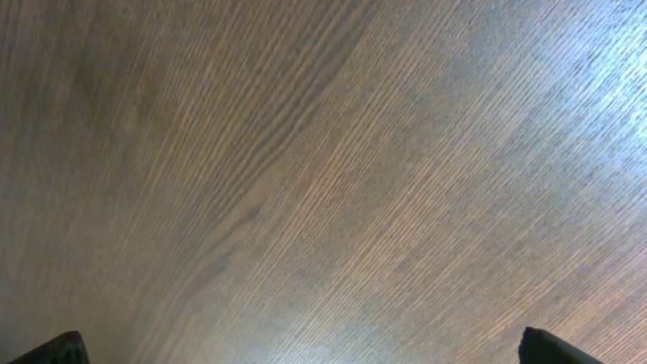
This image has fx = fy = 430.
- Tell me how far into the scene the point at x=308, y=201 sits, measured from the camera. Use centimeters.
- Around 27.1cm.
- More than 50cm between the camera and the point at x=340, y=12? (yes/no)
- No.
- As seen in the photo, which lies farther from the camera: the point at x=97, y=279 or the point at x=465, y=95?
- the point at x=97, y=279
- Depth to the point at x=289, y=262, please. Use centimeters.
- I'd say 29.1cm.
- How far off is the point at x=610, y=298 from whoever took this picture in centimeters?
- Its depth is about 28.9cm.
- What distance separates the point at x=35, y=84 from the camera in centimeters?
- The depth is 24.9cm.
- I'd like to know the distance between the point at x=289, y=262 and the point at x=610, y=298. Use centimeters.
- It's about 21.2cm.
